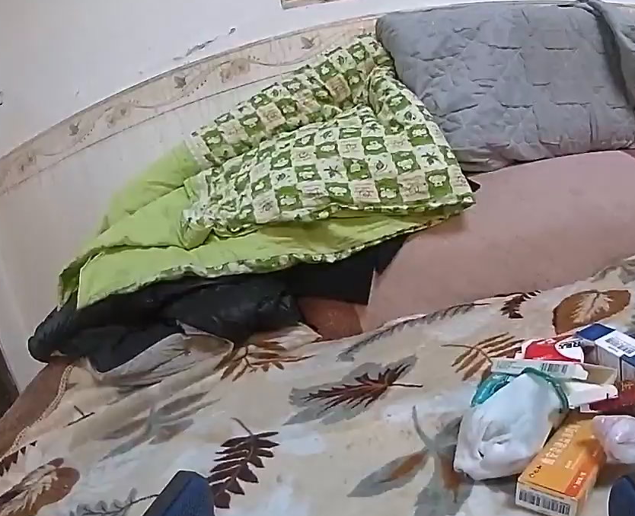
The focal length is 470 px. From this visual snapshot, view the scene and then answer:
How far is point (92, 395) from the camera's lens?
0.65 m

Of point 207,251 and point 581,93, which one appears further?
point 581,93

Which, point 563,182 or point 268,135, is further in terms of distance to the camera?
point 268,135

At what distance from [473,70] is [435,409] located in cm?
66.8

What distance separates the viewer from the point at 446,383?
17.77 inches

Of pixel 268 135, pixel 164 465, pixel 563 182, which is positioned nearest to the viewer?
pixel 164 465

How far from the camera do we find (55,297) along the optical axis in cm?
106.5

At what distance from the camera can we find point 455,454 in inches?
12.32

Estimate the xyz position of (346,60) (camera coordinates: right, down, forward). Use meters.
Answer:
(0.042, -0.403, 0.895)

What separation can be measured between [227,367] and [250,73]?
655 mm

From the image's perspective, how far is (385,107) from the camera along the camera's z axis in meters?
0.81

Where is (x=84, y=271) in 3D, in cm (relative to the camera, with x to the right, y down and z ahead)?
(-38.6, 0.6, 70.4)

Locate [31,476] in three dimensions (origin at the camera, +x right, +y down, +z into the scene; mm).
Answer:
(-371, 240, 457)

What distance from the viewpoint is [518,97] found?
80.7 cm

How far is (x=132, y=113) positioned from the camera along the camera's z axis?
100.2 cm

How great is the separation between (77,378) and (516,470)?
2.263 ft

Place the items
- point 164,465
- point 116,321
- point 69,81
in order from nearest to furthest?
point 164,465, point 116,321, point 69,81

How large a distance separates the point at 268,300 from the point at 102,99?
2.356 ft

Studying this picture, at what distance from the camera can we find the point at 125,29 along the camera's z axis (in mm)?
977

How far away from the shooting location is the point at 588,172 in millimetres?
760

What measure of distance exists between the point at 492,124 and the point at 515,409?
2.086 feet

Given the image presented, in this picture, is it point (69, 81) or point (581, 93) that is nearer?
point (581, 93)

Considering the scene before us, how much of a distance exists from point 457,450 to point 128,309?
55.3cm
